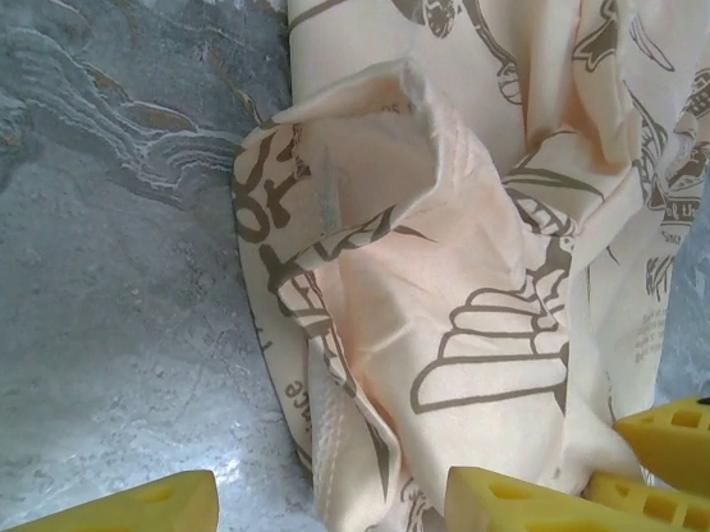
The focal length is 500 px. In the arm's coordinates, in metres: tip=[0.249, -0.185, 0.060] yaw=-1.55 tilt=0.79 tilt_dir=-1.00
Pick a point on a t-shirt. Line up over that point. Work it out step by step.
T-shirt: at (348, 480)
Where the gripper would land: (209, 435)
Gap right in the image ≈ 0.029 m
Gap up in the image ≈ -0.013 m
Image right, in the arm's axes = (cos(yaw), sin(yaw)) = (cos(-1.55), sin(-1.55)) = (0.021, -1.000)
Image up, in the arm's axes = (-sin(yaw), cos(yaw)) = (1.000, 0.021)
Move = gap right × image right + gap up × image up = 0.029 × (0.021, -1.000) + (-0.013) × (1.000, 0.021) = (-0.012, -0.029) m
New position = tip + move = (0.249, -0.185) + (-0.012, -0.029) = (0.237, -0.214) m
Distance to move = √((-0.012)² + (-0.029)²) = 0.031 m
Lined up before moving (within 0.02 m)? 0.031 ≥ 0.02, so no
